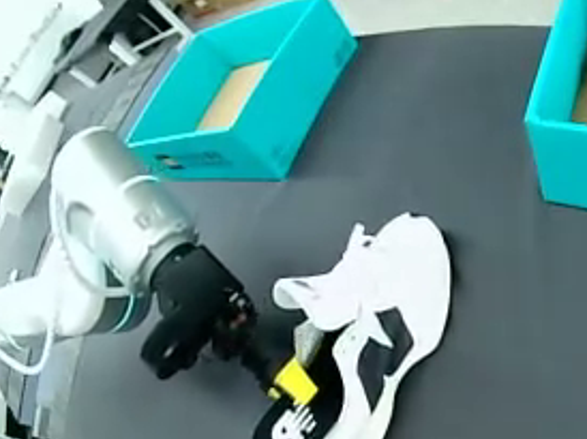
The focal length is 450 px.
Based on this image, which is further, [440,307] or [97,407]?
[97,407]

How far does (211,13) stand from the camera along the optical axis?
3.850 meters

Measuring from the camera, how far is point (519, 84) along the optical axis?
1.802 ft

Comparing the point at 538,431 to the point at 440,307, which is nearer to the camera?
the point at 538,431

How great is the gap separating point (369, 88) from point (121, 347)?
647mm

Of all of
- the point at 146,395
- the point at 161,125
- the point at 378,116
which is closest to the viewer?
the point at 378,116

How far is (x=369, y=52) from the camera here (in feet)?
2.515

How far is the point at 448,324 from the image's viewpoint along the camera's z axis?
450 mm

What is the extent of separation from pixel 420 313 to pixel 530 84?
354 millimetres

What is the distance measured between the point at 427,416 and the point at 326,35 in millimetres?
615

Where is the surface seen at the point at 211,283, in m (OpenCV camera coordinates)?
(-0.082, 0.058, 0.436)

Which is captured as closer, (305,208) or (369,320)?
(369,320)

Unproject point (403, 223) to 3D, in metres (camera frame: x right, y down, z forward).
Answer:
(0.122, 0.004, 0.493)

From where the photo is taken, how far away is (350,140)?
67.4cm

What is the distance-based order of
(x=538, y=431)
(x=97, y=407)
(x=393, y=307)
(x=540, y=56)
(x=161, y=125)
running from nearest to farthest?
(x=538, y=431) < (x=393, y=307) < (x=540, y=56) < (x=97, y=407) < (x=161, y=125)

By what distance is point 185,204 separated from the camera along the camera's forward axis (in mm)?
878

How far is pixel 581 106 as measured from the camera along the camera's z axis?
47.7 centimetres

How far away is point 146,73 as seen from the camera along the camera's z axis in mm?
1523

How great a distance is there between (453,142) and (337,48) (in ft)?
1.030

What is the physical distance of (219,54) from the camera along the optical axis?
0.993 meters

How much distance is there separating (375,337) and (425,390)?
84 mm

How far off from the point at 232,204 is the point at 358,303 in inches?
15.55

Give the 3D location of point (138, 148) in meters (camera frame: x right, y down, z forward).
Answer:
(-0.309, -0.146, 0.840)
